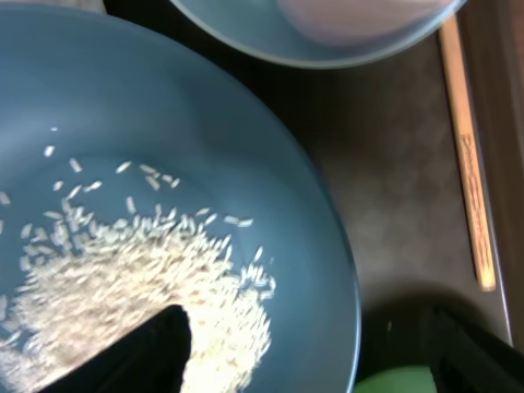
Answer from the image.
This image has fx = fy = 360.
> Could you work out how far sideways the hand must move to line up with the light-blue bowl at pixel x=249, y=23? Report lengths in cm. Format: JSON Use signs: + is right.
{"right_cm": -1.7}
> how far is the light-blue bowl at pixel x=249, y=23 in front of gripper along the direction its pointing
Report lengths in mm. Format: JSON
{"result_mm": 57}
